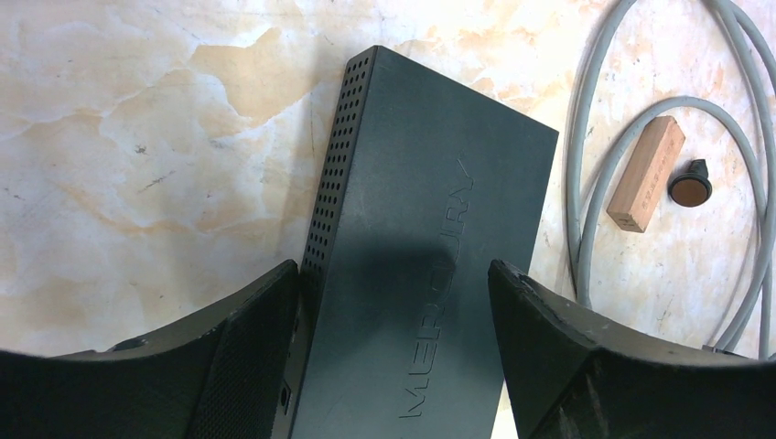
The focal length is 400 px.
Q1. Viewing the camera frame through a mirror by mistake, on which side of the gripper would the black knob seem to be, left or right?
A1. Left.

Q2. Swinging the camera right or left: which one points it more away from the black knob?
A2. Left.

